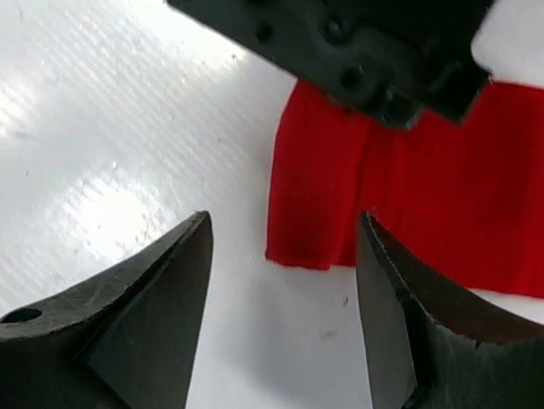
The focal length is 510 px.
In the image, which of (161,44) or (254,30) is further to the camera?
(161,44)

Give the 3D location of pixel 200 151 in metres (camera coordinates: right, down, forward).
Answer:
(-0.028, -0.021, 0.201)

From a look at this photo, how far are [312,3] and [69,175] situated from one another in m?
0.14

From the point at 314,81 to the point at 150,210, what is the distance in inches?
4.72

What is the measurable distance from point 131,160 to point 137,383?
12.7cm

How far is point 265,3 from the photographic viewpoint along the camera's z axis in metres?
0.10

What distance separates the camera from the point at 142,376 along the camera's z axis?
3.54 inches

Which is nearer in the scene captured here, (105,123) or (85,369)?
(85,369)

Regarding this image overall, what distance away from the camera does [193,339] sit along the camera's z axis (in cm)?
12.8

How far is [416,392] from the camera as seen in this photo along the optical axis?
69mm

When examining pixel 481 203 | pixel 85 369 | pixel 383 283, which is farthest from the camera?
pixel 481 203

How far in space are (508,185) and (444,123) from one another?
0.04 metres

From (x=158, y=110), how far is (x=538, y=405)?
0.594 ft

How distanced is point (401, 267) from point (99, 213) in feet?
0.45

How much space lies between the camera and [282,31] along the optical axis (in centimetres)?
9.9

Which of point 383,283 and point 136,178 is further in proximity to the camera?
point 136,178

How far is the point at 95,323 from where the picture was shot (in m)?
0.07

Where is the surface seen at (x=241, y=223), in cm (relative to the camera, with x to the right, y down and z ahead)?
(-1.2, 0.7, 20.2)

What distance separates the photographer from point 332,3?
0.09 m

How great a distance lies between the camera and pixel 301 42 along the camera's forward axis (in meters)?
0.10

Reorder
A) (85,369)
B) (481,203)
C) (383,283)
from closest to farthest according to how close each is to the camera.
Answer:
(85,369) → (383,283) → (481,203)

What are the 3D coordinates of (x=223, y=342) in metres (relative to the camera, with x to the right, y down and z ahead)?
(-0.019, 0.054, 0.204)

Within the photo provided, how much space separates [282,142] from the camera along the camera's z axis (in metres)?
0.18
